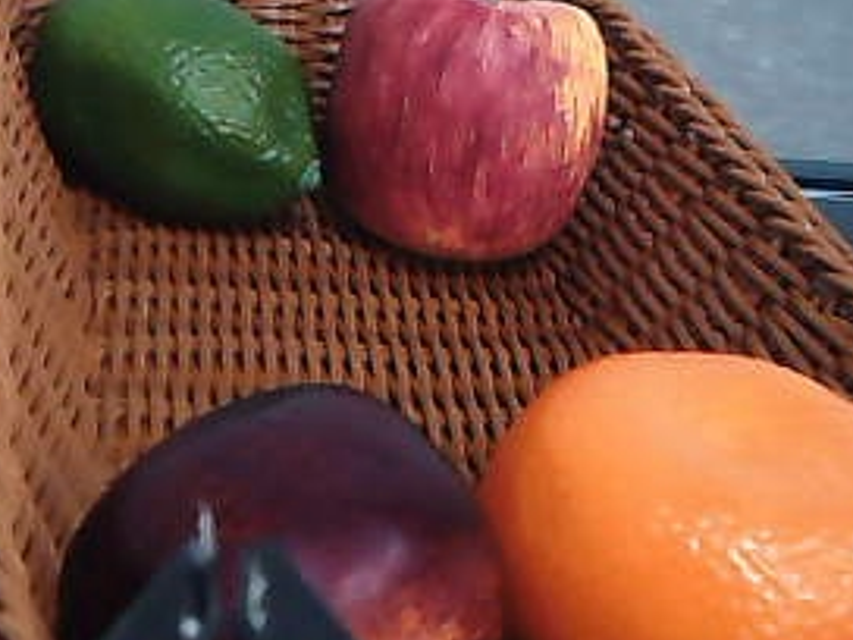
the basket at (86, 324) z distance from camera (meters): 0.328
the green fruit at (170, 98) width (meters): 0.056
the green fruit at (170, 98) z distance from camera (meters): 0.348
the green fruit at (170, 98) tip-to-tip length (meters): 0.078
